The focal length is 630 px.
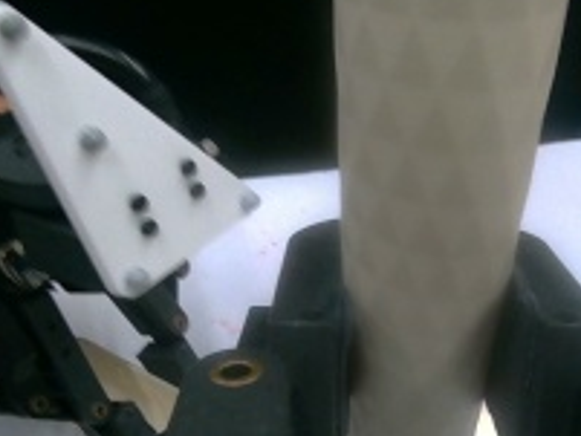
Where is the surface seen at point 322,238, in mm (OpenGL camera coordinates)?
(5, -3, -101)

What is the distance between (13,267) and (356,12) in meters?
0.159

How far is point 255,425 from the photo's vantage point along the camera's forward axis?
6.3cm

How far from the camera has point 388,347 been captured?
8.5 centimetres

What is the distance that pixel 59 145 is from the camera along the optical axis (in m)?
0.150

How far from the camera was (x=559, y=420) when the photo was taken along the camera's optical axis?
0.243ft

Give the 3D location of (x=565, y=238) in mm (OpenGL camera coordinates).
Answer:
(181, -13, -397)

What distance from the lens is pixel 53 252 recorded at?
187mm

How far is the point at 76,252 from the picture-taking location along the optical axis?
0.185 metres

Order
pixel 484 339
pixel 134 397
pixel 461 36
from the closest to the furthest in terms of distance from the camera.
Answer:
pixel 461 36 < pixel 484 339 < pixel 134 397

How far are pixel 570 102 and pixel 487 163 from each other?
137.6 centimetres

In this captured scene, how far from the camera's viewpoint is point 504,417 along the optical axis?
8.3cm

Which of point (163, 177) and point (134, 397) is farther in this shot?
point (134, 397)

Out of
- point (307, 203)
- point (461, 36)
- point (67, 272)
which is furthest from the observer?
point (307, 203)

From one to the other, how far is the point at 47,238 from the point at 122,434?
0.079 m

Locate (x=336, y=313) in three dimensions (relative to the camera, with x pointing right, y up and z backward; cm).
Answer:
(0.6, -1.2, -7.9)

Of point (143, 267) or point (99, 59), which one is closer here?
point (143, 267)

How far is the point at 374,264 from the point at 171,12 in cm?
66.5

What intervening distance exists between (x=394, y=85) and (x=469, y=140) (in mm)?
10

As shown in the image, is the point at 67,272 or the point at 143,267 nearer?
the point at 143,267

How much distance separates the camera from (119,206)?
163 millimetres

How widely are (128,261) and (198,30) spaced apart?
58.8cm

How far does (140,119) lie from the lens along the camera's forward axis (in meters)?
0.166
